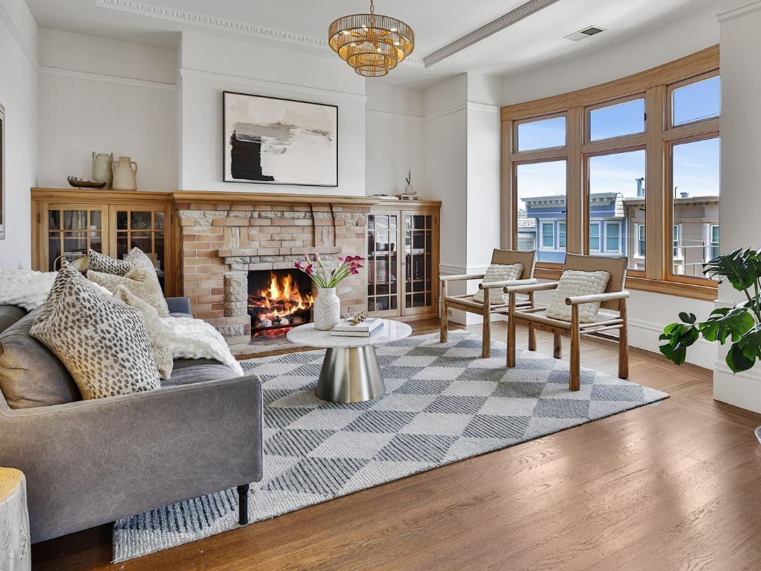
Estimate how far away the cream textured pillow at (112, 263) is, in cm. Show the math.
Endpoints: (87, 255), (131, 267)
Real size ≈ 29.2 cm
Size in the image = √((131 − 87)² + (267 − 255)²) = 46 px
Focal length ≈ 530 px
Distance from the camera = focal length × real size / size in the image = 530 × 29.2 / 46 = 336.4 cm
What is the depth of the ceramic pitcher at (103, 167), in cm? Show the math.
Endpoints: (104, 153), (103, 186)
Real size ≈ 28.4 cm
Size in the image = √((104 − 103)² + (186 − 153)²) = 33 px
Distance from the camera = focal length × real size / size in the image = 530 × 28.4 / 33 = 456.1 cm
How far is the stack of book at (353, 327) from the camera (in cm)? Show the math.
Endpoints: (332, 328), (382, 328)
Real size ≈ 30.4 cm
Size in the image = 382 − 332 = 50 px
Distance from the camera = focal length × real size / size in the image = 530 × 30.4 / 50 = 322.2 cm
